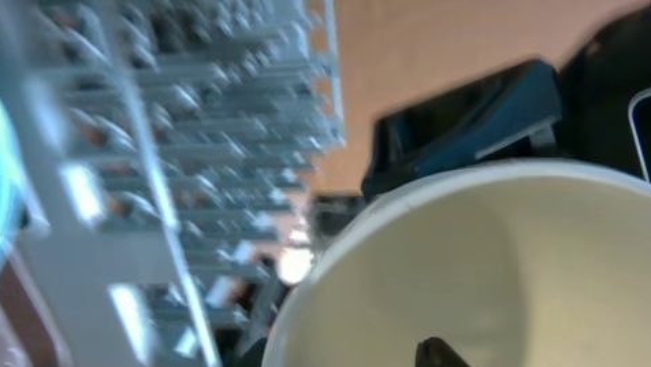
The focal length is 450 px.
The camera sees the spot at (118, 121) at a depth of 19.7 cm.
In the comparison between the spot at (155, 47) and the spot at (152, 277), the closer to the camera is the spot at (152, 277).
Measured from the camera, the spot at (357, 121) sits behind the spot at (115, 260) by 63.4 cm.
